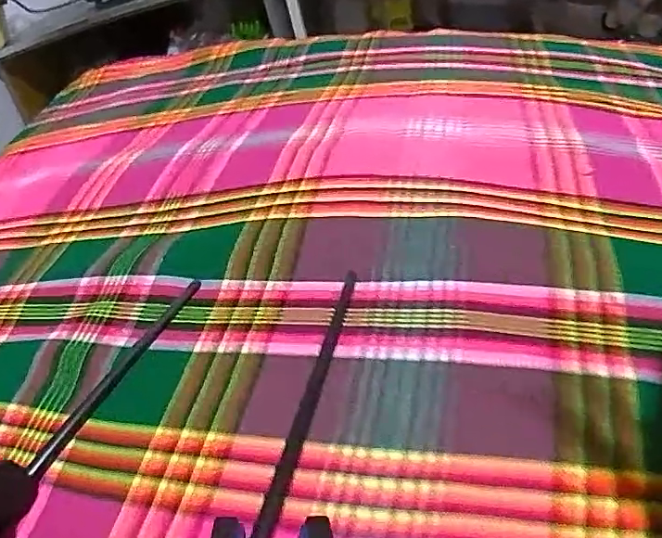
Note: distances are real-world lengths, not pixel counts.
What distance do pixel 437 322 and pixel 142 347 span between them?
0.12 metres

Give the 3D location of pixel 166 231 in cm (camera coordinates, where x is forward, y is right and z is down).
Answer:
(28.3, -8.2, -2.1)

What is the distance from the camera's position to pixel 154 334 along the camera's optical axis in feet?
0.74

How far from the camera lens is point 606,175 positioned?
263 millimetres

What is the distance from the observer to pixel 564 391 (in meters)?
0.17

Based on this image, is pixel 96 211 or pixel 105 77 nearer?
pixel 96 211

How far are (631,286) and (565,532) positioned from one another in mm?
108

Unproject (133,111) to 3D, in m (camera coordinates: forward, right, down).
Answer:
(0.449, -0.160, -0.138)

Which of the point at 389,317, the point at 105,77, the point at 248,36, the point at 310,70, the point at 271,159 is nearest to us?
the point at 389,317

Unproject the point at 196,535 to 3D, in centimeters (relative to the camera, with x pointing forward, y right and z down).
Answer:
(15.5, -4.0, 7.9)

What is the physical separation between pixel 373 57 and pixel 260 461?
35.5cm

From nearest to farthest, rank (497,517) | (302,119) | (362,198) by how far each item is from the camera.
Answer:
(497,517), (362,198), (302,119)

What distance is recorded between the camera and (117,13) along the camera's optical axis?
1079mm

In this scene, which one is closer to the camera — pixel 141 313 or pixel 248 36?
pixel 141 313

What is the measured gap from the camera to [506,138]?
0.30 meters

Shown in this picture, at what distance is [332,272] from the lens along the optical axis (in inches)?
9.23

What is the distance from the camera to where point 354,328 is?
0.686ft

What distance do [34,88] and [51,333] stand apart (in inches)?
51.97

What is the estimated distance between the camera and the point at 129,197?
321 mm

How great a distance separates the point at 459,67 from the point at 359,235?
0.716 feet

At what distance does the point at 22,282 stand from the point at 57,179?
11.8 centimetres

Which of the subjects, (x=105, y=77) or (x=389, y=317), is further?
(x=105, y=77)

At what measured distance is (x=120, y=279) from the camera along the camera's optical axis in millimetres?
256
